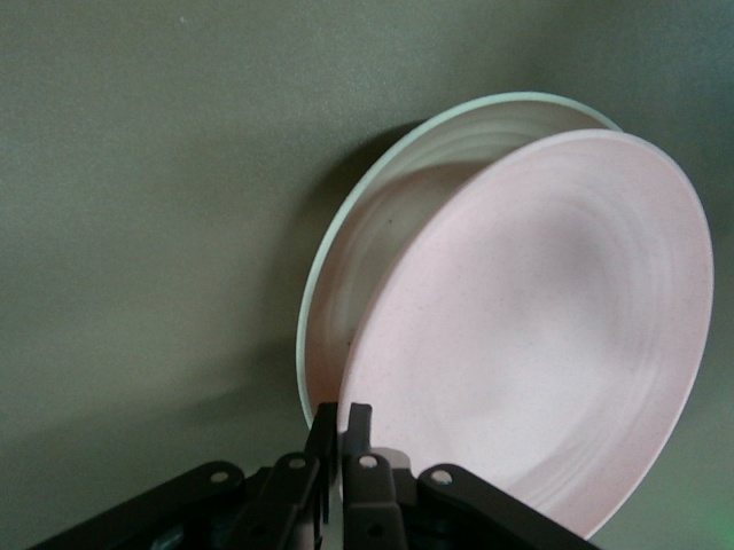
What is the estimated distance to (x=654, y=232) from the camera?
7.62 inches

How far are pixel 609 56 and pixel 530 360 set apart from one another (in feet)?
0.504

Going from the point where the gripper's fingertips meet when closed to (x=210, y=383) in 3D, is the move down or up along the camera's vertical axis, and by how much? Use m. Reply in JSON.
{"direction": "up", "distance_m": 0.021}

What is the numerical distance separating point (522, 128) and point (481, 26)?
4.7 centimetres

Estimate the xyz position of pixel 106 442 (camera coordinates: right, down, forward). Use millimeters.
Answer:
(-100, 62, 167)

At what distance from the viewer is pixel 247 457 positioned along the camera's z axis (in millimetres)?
189

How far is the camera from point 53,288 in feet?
0.491

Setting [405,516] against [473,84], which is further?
[473,84]

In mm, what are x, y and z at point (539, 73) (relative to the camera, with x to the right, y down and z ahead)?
(77, -95, 202)

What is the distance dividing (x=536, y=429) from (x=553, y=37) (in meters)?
0.188

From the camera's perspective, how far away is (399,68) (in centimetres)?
17.8

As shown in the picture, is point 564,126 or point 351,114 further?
point 564,126

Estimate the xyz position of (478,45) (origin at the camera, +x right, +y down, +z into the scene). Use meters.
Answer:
(0.046, -0.100, 0.189)

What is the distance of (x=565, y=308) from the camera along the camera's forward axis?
0.212m

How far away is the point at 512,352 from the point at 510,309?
0.072 ft

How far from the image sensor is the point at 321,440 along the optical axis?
0.440 ft

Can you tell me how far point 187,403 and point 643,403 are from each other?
0.219m

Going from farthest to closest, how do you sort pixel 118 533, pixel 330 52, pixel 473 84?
pixel 473 84, pixel 330 52, pixel 118 533

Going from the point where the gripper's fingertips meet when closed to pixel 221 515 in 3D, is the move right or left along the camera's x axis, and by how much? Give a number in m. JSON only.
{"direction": "left", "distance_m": 0.026}

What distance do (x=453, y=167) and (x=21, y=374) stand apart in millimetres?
177

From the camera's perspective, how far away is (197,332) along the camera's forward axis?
0.561 ft

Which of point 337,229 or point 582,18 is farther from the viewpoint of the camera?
point 582,18

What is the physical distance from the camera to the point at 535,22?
196mm

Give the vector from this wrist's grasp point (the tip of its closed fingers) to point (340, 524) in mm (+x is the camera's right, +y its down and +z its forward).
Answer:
(-4, 52, 43)

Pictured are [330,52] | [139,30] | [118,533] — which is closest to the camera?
[118,533]

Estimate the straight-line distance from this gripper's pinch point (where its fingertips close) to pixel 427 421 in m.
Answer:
0.048

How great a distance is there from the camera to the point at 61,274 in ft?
0.491
